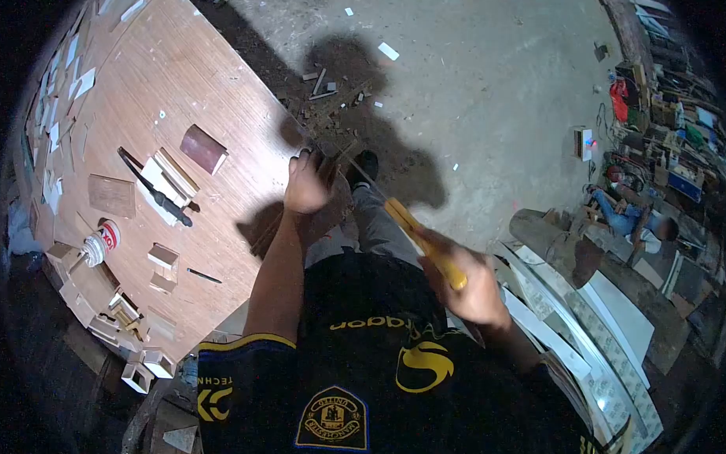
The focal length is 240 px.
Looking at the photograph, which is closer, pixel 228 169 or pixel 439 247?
pixel 439 247

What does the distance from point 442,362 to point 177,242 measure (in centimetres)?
60.9

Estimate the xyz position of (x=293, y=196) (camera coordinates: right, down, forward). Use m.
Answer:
(-0.131, -0.058, 0.443)

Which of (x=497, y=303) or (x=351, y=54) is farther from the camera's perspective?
(x=351, y=54)

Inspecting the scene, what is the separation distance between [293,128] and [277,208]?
17.3 centimetres

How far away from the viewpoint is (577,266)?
3.832 feet

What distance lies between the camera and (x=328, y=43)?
0.93 metres

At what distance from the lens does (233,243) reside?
507 millimetres

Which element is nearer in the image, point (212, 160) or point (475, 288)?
point (475, 288)

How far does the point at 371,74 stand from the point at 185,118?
96.6 cm

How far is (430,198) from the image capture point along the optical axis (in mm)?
1418

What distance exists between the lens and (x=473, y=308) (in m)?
0.25

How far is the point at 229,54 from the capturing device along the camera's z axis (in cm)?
33.2

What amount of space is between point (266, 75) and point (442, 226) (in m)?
1.38

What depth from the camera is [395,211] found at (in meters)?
0.30

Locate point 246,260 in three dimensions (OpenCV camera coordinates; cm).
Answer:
(-28.3, 8.0, 53.7)

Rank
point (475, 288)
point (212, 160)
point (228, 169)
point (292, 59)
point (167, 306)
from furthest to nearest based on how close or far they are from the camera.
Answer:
point (292, 59), point (167, 306), point (228, 169), point (212, 160), point (475, 288)

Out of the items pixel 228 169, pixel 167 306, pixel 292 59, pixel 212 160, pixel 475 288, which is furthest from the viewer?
pixel 292 59

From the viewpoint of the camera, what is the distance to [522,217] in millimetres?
1639

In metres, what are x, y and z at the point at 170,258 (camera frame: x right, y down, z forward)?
(-0.502, 0.077, 0.478)

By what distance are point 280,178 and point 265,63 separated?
88.8 cm

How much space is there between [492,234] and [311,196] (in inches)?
65.28

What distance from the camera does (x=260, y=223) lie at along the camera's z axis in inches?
19.89
